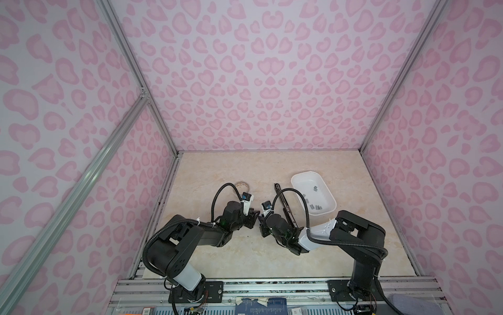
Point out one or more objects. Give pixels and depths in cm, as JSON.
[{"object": "black stapler", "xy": [288, 214], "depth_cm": 93.3}, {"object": "white plastic tray", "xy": [319, 199], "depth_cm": 100.8}, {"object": "clear tape roll", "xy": [240, 186], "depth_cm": 106.5}]
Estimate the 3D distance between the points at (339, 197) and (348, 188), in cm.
7.9
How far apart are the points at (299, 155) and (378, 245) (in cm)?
78.9
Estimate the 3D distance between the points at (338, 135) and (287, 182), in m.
0.44
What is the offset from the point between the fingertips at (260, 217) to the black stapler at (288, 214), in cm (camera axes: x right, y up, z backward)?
13.5, 1.0, -2.1
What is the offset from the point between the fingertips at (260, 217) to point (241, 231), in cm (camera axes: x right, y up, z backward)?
-8.5, -6.5, 0.0
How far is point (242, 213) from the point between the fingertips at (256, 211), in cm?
11.2
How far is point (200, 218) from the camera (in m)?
0.56
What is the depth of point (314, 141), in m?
1.22
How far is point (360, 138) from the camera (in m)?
1.21
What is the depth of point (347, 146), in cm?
125.6
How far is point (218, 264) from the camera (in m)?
0.82
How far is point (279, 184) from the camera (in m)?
1.04
